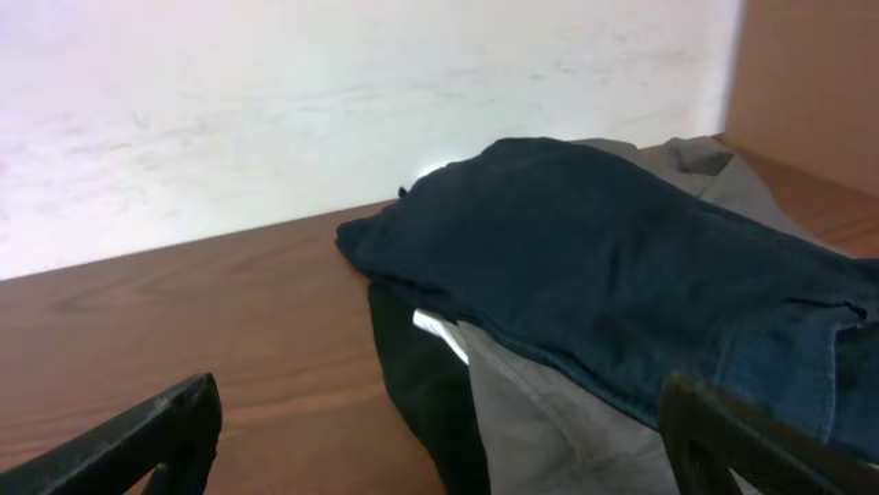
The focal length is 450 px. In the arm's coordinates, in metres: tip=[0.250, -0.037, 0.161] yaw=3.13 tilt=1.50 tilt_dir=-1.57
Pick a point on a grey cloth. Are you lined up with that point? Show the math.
Grey cloth: pixel (551, 411)
Where the gripper would land if lowered vertically: below the image
Offset right in the image ≈ 0.043 m
Offset up in the image ≈ 0.105 m
Image right, in the arm's axes = (cos(yaw), sin(yaw)) = (cos(3.13), sin(3.13)) = (-1.000, 0.012)
Image up, in the arm's axes = (-sin(yaw), cos(yaw)) = (-0.012, -1.000)
Move = offset right * image right + offset up * image up = 0.043 * (-1.000, 0.012) + 0.105 * (-0.012, -1.000) = (-0.044, -0.104) m
Target = tip + move = (0.250, -0.037) + (-0.044, -0.104) = (0.206, -0.141) m
Distance to move = sqrt((-0.044)^2 + (-0.104)^2) = 0.113 m
Lined up (within 0.02 m)? 0.113 >= 0.02, so no
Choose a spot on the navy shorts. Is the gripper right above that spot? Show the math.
Navy shorts: pixel (603, 261)
Where the gripper would land if lowered vertically: below the image
Offset right in the image ≈ 0.103 m
Offset up in the image ≈ 0.207 m
Image right, in the arm's axes = (cos(yaw), sin(yaw)) = (cos(3.13), sin(3.13)) = (-1.000, 0.012)
Image up, in the arm's axes = (-sin(yaw), cos(yaw)) = (-0.012, -1.000)
Move = offset right * image right + offset up * image up = 0.103 * (-1.000, 0.012) + 0.207 * (-0.012, -1.000) = (-0.105, -0.206) m
Target = tip + move = (0.250, -0.037) + (-0.105, -0.206) = (0.145, -0.243) m
Distance to move = sqrt((-0.105)^2 + (-0.206)^2) = 0.231 m
Lined up (within 0.02 m)? 0.231 >= 0.02, so no
